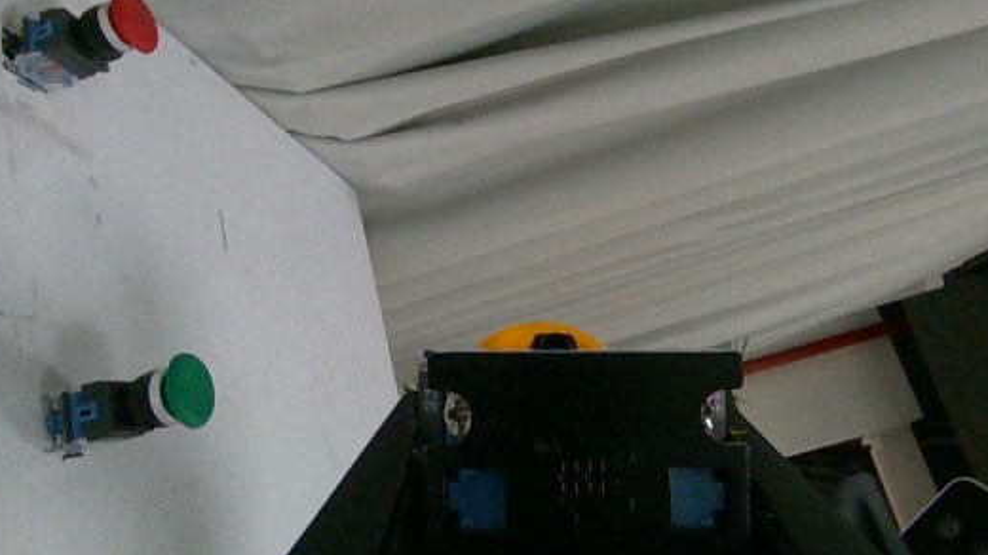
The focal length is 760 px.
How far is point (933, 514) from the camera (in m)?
0.292
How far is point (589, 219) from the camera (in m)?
1.079
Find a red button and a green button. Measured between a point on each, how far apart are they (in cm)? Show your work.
Red button: at (132, 16), depth ≈ 42.7 cm
Green button: at (187, 390), depth ≈ 37.3 cm
Difference across the image ≈ 20.8 cm
Depth difference = 42.7 - 37.3 = 5.4 cm
Distance = sqrt(difference across the image^2 + depth difference^2) = sqrt(20.8^2 + 5.4^2) = 21.5 cm
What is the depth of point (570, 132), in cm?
89.8
